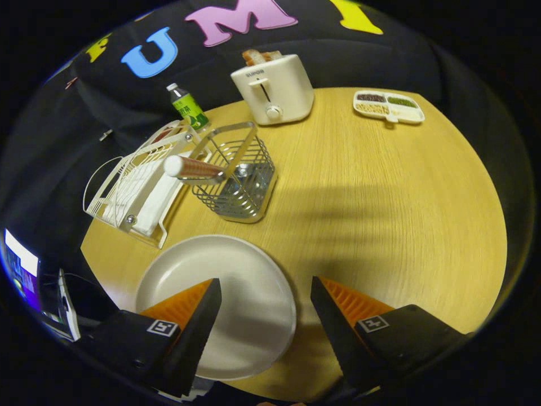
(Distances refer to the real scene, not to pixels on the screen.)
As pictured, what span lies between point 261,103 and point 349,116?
0.178 m

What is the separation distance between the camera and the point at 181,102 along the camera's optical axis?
1.293 ft

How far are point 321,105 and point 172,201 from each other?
1.352 feet

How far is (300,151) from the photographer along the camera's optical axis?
0.294m

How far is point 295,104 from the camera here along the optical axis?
30.6 cm

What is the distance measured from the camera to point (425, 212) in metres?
0.157

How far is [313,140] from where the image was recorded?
0.980 feet

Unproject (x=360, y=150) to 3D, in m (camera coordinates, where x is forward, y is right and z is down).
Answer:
(0.249, 0.139, -0.094)

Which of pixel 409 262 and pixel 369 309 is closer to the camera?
pixel 369 309

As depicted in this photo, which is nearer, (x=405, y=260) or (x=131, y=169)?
(x=405, y=260)

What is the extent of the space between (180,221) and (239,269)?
0.554ft

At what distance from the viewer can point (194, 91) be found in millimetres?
583

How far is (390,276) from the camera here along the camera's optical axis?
138mm

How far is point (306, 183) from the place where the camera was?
9.78 inches

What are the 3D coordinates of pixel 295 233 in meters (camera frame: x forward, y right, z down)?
(0.210, 0.029, 0.041)

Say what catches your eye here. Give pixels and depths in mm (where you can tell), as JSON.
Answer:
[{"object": "bottle", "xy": [187, 105], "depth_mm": 411}, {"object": "tabletop", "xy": [380, 225], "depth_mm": 175}, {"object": "divided tray", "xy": [388, 106], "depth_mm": 270}, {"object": "dish rack", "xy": [138, 186]}, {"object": "screen", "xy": [20, 265]}, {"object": "plate", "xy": [239, 294], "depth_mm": 180}]

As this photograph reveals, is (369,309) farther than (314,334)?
No

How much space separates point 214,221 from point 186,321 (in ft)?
0.676
